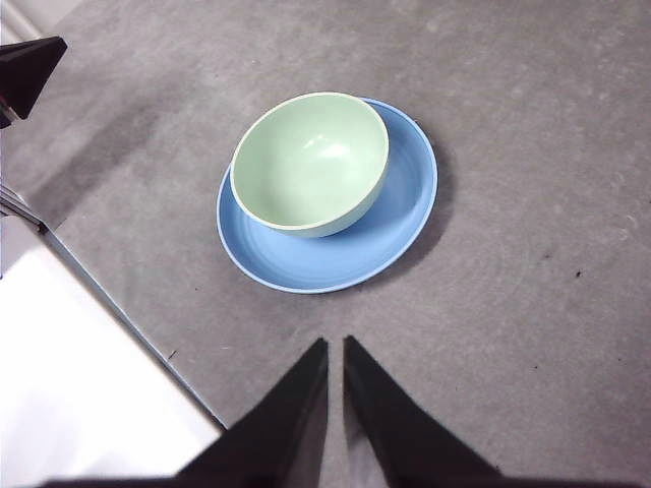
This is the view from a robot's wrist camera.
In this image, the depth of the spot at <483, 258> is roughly 362 millimeters.
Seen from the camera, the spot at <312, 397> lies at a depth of 90 millimeters.
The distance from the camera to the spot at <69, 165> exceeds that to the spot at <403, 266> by 163 millimeters.
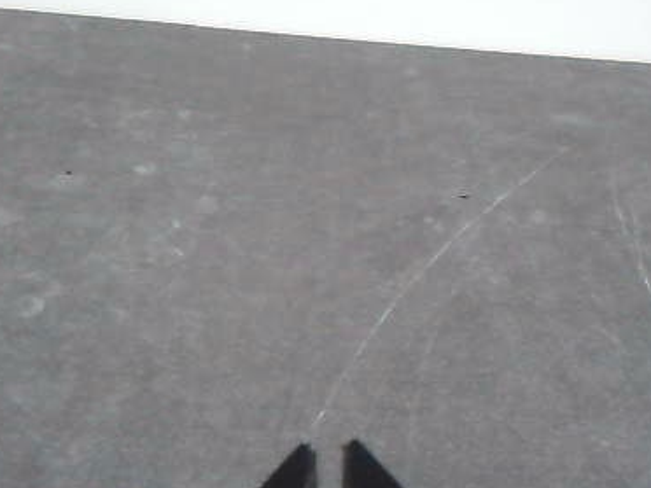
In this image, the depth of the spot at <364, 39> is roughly 722 millimeters.
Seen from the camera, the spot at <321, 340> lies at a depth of 341 millimeters.
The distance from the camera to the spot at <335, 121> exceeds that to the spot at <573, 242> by 115 millimeters.
